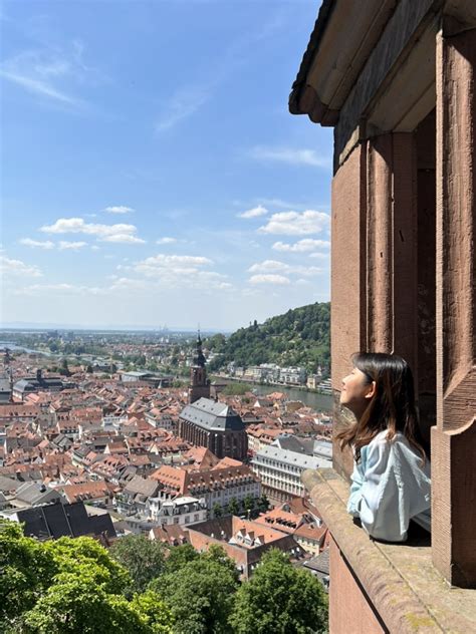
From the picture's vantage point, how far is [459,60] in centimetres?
131

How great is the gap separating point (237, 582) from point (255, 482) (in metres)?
18.6

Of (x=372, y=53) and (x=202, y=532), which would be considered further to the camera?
(x=202, y=532)

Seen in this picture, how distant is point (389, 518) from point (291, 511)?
1313 inches

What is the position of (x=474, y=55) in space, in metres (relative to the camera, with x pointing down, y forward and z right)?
(-0.57, 1.30, 0.51)

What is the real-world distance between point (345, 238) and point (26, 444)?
5180 centimetres

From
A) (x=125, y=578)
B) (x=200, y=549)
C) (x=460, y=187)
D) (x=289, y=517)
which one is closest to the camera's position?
(x=460, y=187)

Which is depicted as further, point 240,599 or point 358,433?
point 240,599

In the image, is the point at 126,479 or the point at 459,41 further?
the point at 126,479

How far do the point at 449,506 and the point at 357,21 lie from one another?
4.75 feet

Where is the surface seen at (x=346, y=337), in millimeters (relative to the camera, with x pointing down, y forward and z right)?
(76, 2223, 401)

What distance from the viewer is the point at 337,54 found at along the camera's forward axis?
208cm

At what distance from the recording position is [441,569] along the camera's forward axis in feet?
4.21

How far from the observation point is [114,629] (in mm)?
8000

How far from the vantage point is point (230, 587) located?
18.1 meters

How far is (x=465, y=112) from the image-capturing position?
129cm

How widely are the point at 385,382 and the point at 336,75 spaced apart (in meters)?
1.22

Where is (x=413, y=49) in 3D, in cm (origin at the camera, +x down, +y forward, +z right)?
(-70, 159, 46)

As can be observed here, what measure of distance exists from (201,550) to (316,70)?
24.9 meters

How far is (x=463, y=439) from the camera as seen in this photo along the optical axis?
3.93 feet

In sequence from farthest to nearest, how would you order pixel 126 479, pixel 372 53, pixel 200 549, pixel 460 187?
pixel 126 479
pixel 200 549
pixel 372 53
pixel 460 187

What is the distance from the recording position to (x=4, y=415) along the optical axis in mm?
64250

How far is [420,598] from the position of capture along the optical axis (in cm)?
118
